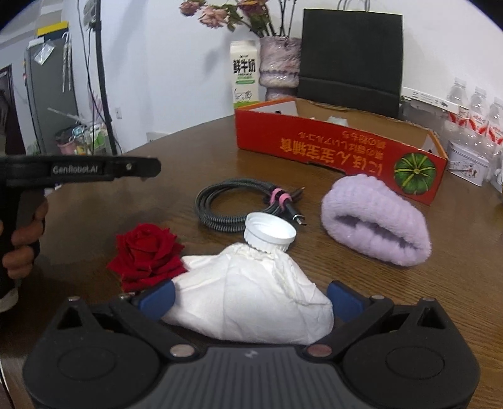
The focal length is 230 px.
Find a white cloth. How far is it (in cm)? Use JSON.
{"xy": [245, 294], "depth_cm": 11.9}
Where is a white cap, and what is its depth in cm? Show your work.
Pixel: (268, 233)
Opposite edges: (245, 226), (293, 240)
Size in the image = sqrt((293 - 245)^2 + (240 - 226)^2) = 50 px
Actual size: about 3.6 cm
Distance = focal length * actual size / size in the image = 230 * 3.6 / 50 = 16.6 cm
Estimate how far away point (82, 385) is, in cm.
3.3
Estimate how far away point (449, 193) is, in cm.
28.5
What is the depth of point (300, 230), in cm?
21.6
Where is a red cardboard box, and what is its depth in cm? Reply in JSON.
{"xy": [402, 154], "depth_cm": 23.9}
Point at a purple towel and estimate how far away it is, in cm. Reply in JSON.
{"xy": [364, 215], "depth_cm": 16.6}
